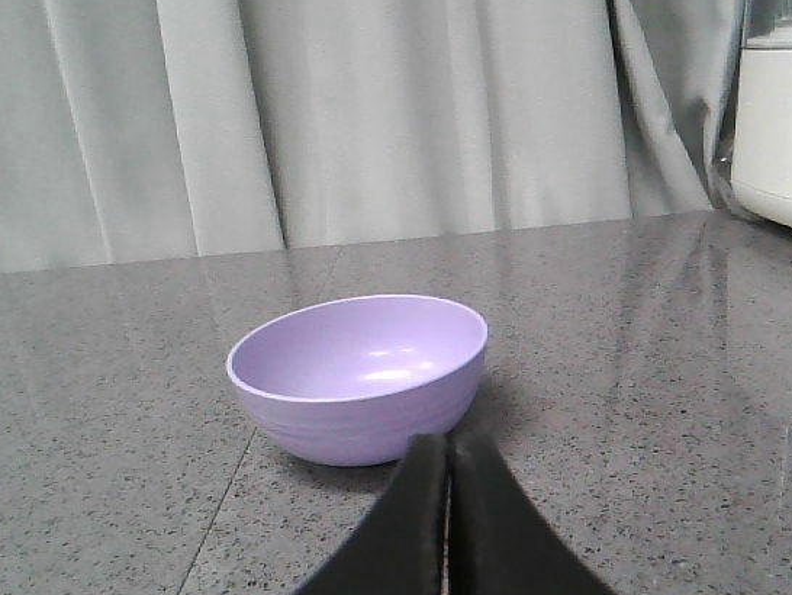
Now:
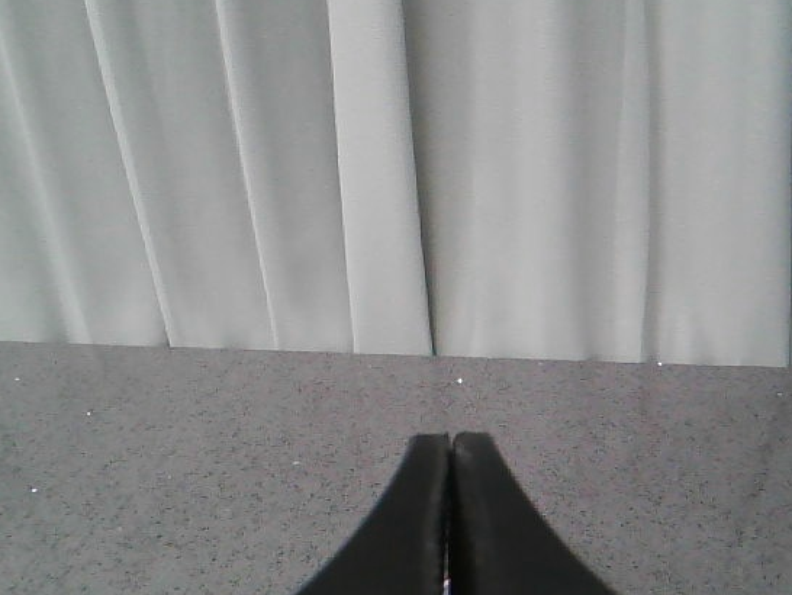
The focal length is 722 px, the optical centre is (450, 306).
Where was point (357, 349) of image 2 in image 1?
[202, 252]
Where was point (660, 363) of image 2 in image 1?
[514, 228]
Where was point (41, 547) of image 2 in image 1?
out of view
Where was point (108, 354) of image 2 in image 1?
out of view
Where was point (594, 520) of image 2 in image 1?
hidden
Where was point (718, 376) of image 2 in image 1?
[569, 230]
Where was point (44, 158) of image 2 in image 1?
out of view
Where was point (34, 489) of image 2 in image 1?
out of view
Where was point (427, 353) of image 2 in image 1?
[278, 247]
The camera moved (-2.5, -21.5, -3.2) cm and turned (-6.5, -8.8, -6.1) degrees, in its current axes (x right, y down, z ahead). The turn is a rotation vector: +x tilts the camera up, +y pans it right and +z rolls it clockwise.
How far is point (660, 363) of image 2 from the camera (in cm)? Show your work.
In image 1: (514, 228)
Lens distortion: small
Without the rotation = (514, 228) rotated by (6.5, 8.8, 6.1) degrees = (643, 154)
Shift in y = 154 - 363 = -209 px
Pixels from centre = 154 - 306 = -152 px
Depth = (focal length * move down - pixels from centre * move ahead) / shift = (722 * (-21.5) - (-152) * (-3.2)) / (-209) = (-15523 - 486.4) / (-209) = -16009.4 / (-209) = 76.6 cm
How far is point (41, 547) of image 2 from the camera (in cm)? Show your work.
In image 1: out of view, so can't triangulate
Depth ≈ 58.2 cm
